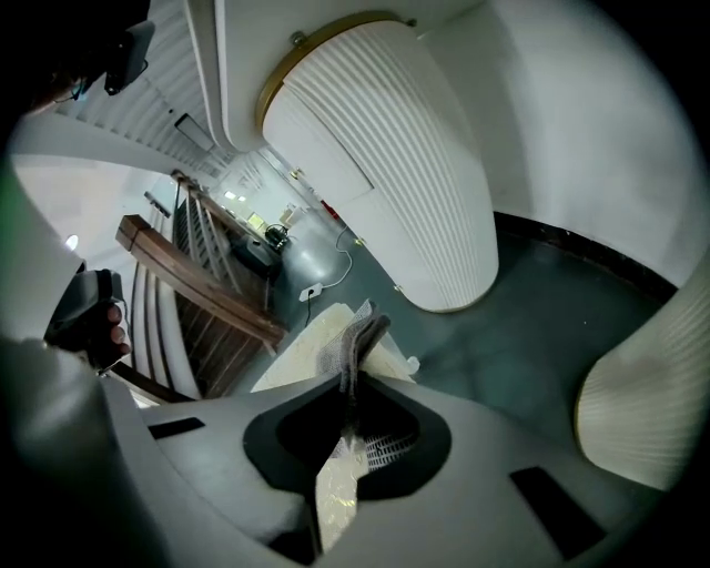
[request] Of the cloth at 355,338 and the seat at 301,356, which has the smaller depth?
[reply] the cloth
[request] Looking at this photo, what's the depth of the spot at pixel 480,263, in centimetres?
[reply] about 37.7 centimetres
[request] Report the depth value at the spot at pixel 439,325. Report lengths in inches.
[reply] about 20.8 inches
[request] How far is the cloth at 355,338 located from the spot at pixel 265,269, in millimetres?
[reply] about 2244 millimetres
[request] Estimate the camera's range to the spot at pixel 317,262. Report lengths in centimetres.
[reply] about 151.6 centimetres
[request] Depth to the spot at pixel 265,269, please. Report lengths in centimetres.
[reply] about 201.4 centimetres
